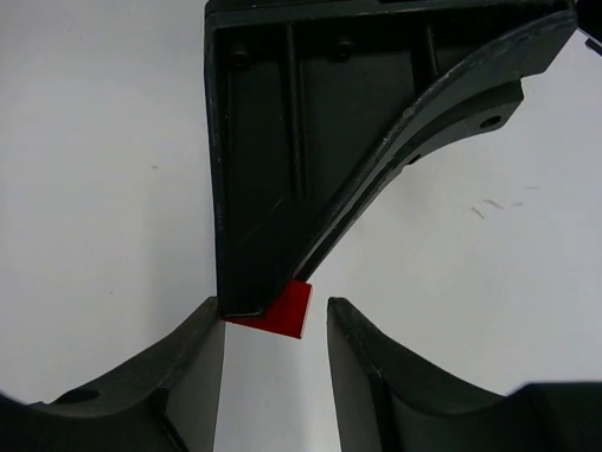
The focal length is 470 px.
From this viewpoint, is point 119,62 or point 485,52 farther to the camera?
point 119,62

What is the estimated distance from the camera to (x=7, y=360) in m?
0.296

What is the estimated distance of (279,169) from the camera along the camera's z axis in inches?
5.12

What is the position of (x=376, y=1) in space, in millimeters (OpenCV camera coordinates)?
(20, -59, 125)

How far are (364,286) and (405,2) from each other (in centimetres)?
24.4

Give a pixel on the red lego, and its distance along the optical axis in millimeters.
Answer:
(285, 310), 132 millimeters

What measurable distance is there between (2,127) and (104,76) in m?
0.091

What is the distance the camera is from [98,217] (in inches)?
13.48

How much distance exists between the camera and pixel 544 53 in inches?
5.38

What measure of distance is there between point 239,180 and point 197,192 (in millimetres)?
239

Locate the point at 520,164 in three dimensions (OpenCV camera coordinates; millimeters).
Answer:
(188, -53, 406)

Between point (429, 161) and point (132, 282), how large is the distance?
256 mm

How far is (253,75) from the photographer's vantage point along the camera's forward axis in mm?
136

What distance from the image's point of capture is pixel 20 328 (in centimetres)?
30.5

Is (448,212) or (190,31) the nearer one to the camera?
(448,212)

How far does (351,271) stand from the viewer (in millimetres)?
349

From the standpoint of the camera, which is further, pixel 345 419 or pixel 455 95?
pixel 455 95

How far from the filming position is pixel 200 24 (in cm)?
42.6
